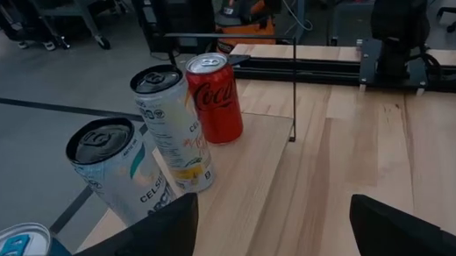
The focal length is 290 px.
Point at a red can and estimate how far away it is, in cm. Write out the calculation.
Position in the image: (215, 97)
Edge pixels: (206, 54), (222, 143)
Span in the image = sqrt((222 - 206)^2 + (143 - 54)^2) = 90 px
Real span: about 12.6 cm
Depth = focal length * real span / span in the image = 290 * 12.6 / 90 = 40.6 cm
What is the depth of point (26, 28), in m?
3.390
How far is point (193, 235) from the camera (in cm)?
10.0
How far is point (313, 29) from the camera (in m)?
3.050
